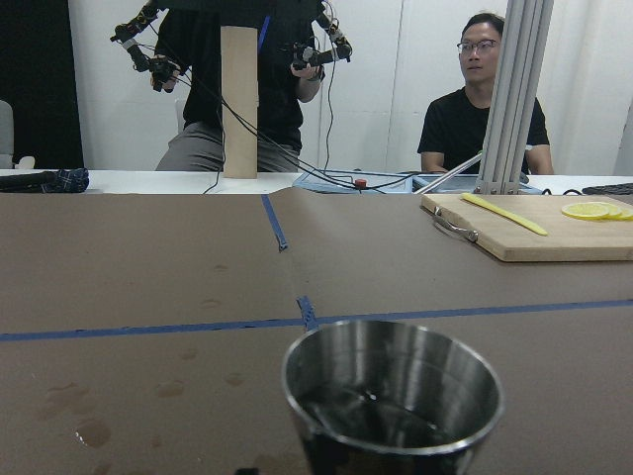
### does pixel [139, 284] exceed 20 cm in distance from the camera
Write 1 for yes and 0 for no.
1

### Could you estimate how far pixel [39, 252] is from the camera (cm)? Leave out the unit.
46.0

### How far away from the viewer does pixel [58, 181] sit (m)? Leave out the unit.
1.023

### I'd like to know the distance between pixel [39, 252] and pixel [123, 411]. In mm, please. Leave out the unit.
280

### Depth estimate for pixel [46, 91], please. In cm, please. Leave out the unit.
213.0

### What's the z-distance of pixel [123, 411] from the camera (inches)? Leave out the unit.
10.0

